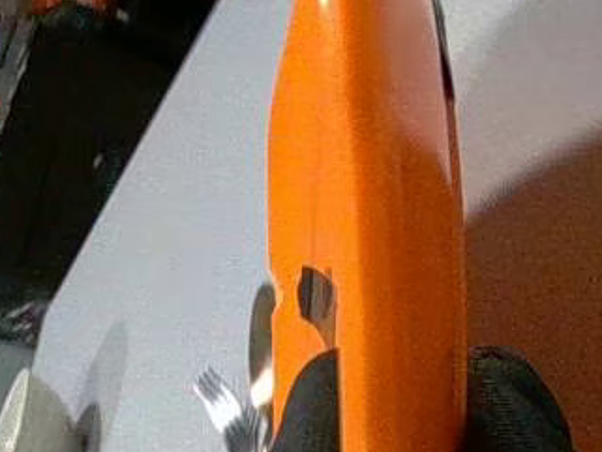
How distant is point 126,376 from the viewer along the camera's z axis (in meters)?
0.562

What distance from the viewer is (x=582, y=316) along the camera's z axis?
17.0cm

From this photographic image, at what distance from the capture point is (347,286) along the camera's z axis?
0.059 metres

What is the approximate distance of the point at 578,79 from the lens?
0.201 metres

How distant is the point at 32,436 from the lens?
0.577 meters

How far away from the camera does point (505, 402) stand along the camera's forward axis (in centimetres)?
7.6

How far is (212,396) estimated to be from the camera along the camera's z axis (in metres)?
0.350

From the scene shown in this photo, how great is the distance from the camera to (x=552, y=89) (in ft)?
0.687
